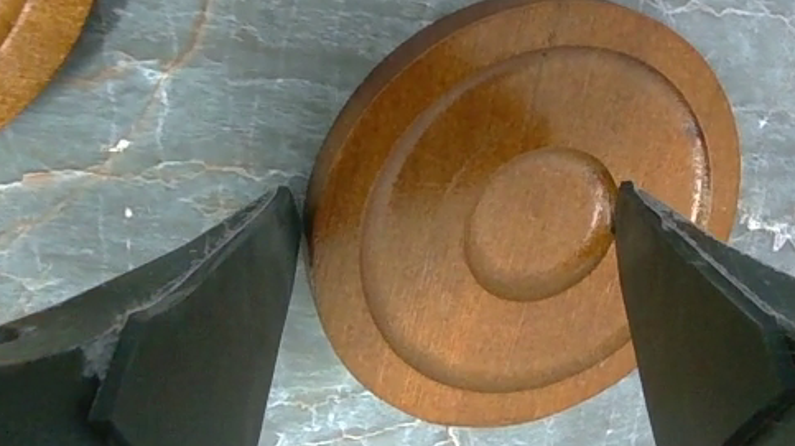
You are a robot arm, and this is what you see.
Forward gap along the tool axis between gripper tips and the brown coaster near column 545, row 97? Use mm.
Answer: 22 mm
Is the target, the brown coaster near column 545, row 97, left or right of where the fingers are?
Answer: right
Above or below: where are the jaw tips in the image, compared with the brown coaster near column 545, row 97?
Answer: below
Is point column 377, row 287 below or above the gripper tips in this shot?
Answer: below
